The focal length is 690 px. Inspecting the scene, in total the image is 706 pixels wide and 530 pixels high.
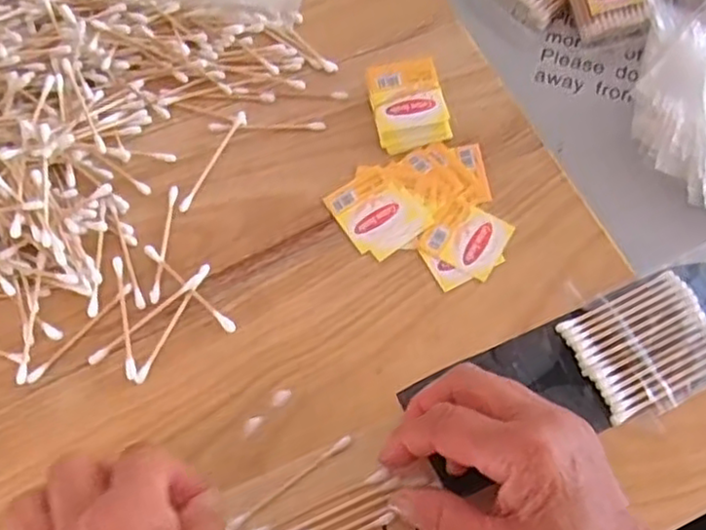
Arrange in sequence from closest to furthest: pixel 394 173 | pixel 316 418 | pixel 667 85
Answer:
pixel 316 418
pixel 394 173
pixel 667 85

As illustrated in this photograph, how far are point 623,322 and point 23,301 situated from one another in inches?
12.47

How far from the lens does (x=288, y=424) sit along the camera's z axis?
13.48 inches

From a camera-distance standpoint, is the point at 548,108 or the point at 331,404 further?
the point at 548,108

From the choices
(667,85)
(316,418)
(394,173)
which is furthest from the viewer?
(667,85)

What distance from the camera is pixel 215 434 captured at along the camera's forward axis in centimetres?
34.1

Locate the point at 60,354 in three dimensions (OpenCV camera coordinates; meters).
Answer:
(-0.153, 0.047, 0.363)

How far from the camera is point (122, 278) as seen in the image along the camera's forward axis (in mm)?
377

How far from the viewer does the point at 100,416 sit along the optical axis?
1.158ft

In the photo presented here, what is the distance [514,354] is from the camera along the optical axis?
356 mm

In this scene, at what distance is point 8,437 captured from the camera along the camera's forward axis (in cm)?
34.9

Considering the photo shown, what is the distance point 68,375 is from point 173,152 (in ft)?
0.463

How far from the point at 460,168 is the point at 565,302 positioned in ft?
0.321

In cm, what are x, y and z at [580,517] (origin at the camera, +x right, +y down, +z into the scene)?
(8.8, 9.8, 26.3)

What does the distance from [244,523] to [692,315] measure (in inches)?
9.81

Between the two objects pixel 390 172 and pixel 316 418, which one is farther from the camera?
pixel 390 172

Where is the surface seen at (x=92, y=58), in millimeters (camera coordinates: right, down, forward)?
(-157, -124, 417)

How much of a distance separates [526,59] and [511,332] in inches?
9.18

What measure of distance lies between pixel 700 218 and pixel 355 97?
226 mm

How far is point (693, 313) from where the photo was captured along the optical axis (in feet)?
1.162

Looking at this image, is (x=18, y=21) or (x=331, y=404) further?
(x=18, y=21)

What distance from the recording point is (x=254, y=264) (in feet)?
1.254

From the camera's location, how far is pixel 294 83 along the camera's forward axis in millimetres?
424
